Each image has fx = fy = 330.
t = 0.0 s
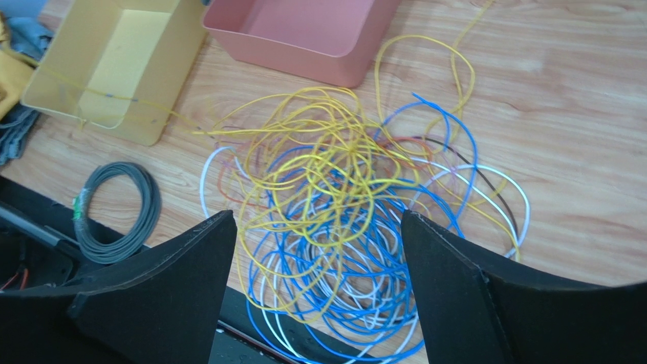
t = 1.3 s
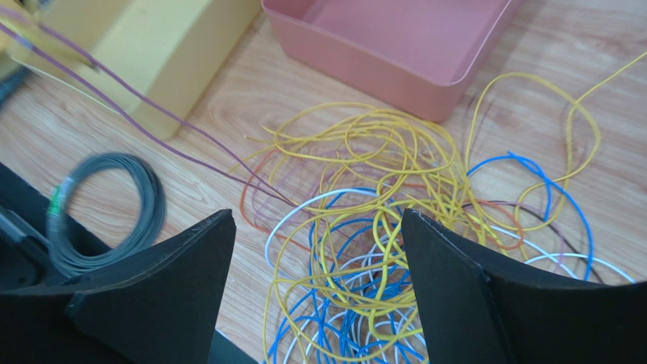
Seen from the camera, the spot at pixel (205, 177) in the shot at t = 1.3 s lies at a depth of 12.0 inches.
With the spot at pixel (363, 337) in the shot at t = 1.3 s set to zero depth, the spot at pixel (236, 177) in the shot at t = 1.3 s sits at 2.4 inches.
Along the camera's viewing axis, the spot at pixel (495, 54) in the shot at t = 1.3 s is 11.5 inches out.
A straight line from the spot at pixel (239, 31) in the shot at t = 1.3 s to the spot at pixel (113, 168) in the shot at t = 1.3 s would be 7.5 inches long.
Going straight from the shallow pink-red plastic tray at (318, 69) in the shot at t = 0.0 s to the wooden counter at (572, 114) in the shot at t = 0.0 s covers 9.2 inches.
